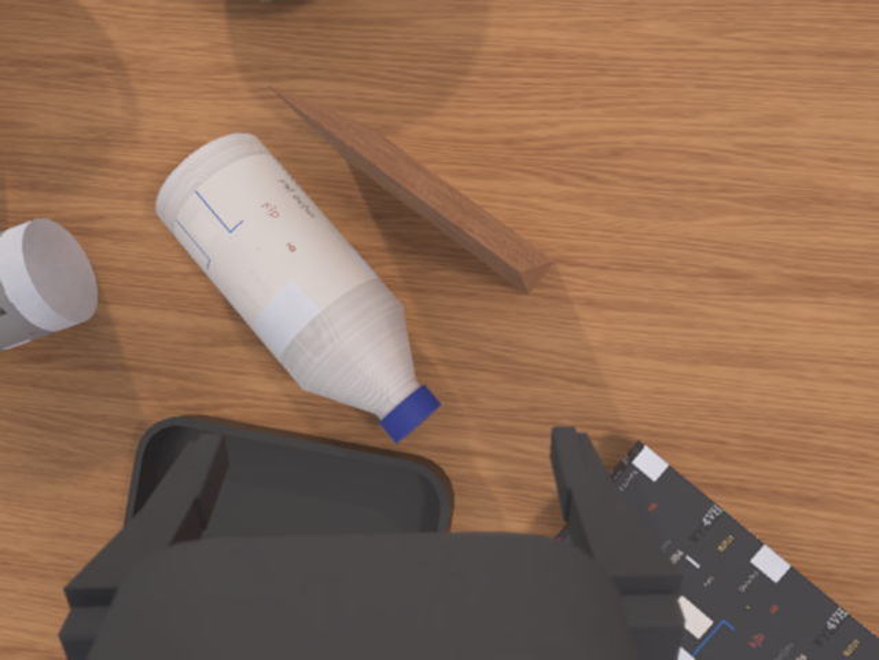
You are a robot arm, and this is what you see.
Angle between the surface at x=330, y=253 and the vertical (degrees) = 39
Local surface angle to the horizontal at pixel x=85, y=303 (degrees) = 90
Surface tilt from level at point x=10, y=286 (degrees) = 16
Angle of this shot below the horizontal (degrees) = 81
